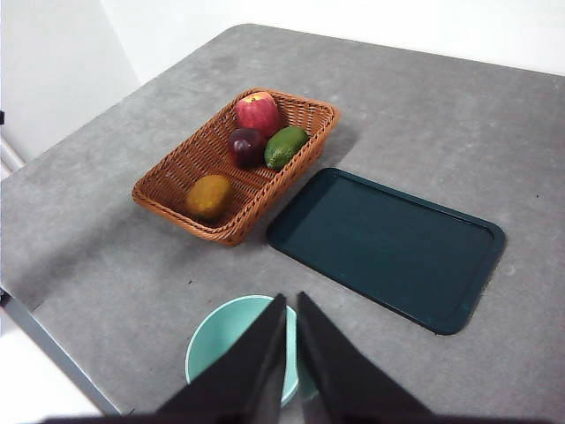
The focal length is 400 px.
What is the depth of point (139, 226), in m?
0.601
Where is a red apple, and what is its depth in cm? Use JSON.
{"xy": [256, 109], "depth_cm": 62.2}
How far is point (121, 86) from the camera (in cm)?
148.6
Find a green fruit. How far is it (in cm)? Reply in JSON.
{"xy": [287, 141], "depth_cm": 57.9}
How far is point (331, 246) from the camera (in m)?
0.510
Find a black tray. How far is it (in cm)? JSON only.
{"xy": [420, 256], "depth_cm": 47.9}
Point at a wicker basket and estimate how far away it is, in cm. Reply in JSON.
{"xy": [160, 192], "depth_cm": 59.0}
